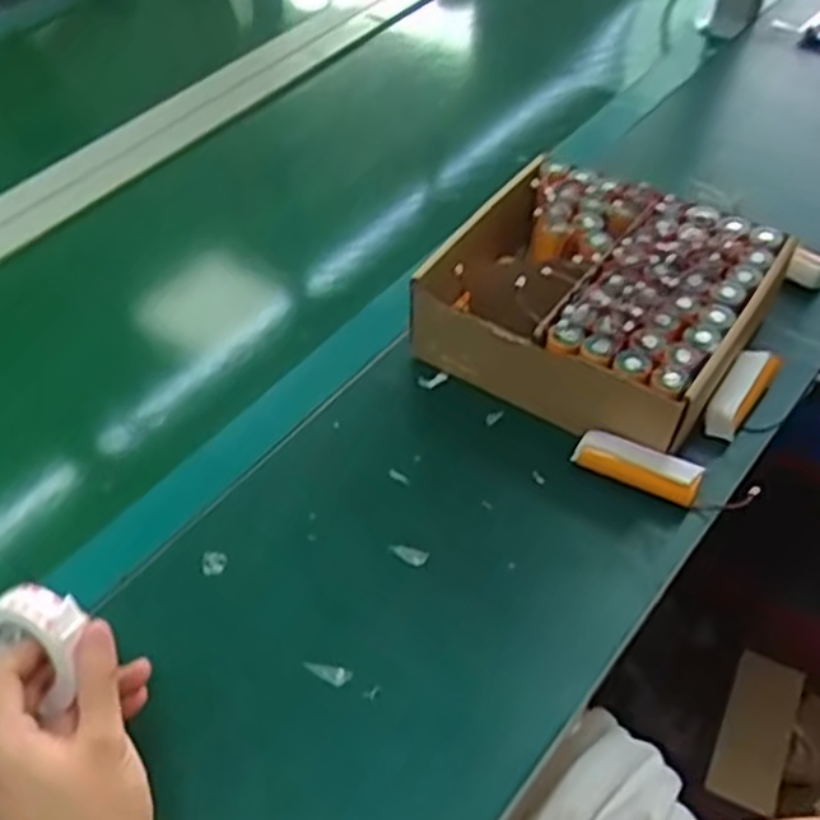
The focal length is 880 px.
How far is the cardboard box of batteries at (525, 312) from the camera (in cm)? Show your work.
Edges: (433, 254), (739, 353)
True size ≈ 22.4 cm
Size in pixels = √((739 − 433)² + (353 − 254)²) = 322 px
Distance = focal length × true size / size in pixels = 880 × 22.4 / 322 = 61.2 cm
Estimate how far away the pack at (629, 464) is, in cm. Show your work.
Edges: (577, 443), (698, 490)
True size ≈ 8.1 cm
Size in pixels = √((698 − 577)² + (490 − 443)²) = 130 px
Distance = focal length × true size / size in pixels = 880 × 8.1 / 130 = 54.8 cm
